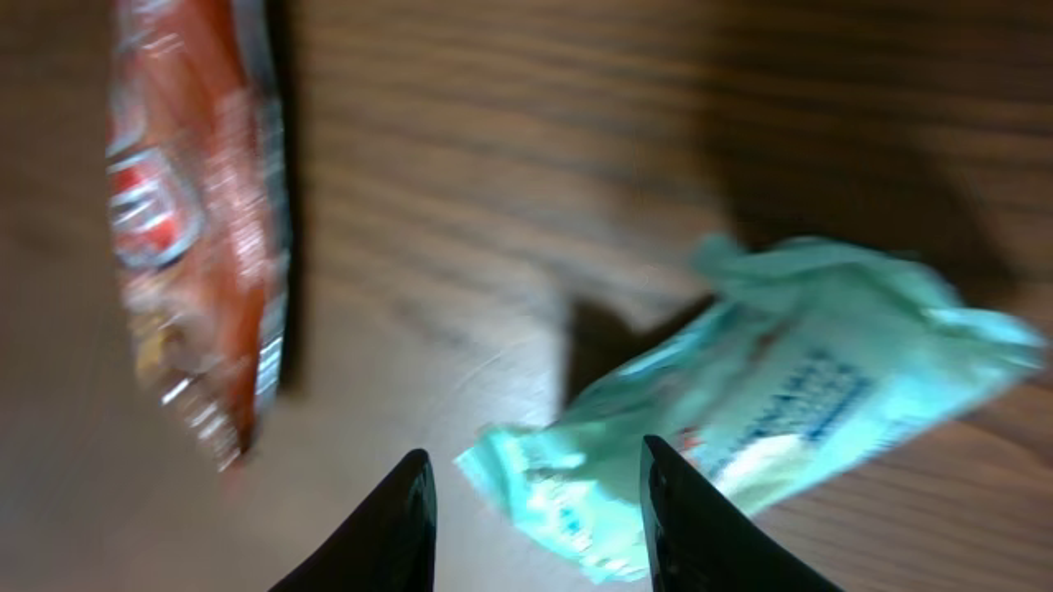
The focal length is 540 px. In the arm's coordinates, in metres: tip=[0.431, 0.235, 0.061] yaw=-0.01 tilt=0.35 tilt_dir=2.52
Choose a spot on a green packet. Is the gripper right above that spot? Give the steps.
Green packet: pixel (834, 356)
Spot straight below the gripper: (588, 360)
Error right in the image: about 0.058 m
Error up in the image: about 0.018 m
Image right, in the arm's axes = (cos(yaw), sin(yaw)) = (cos(-0.01), sin(-0.01)) = (1.000, -0.010)
Image up, in the arm's axes = (-sin(yaw), cos(yaw)) = (0.010, 1.000)
Move = error right * image right + error up * image up = 0.058 * (1.000, -0.010) + 0.018 * (0.010, 1.000) = (0.058, 0.017) m
New position = tip + move = (0.431, 0.235) + (0.058, 0.017) = (0.489, 0.252) m
Distance to move = sqrt(0.058^2 + 0.017^2) = 0.060 m
Lined up (within 0.02 m)? 0.060 >= 0.02, so no
